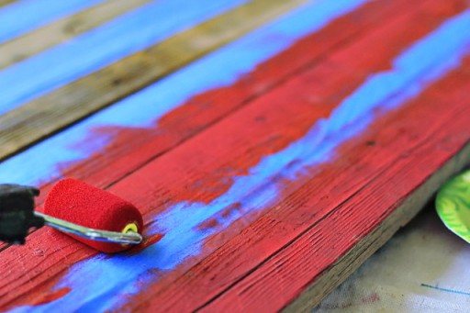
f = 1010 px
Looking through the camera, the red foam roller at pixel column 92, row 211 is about 55.4 cm away.
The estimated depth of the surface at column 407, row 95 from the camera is 73.6 cm.
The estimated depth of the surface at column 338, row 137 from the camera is 68.6 cm.
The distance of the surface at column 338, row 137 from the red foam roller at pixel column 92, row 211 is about 20.3 cm.
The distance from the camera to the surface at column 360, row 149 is 67.1 cm.
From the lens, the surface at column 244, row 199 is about 62.1 cm away.
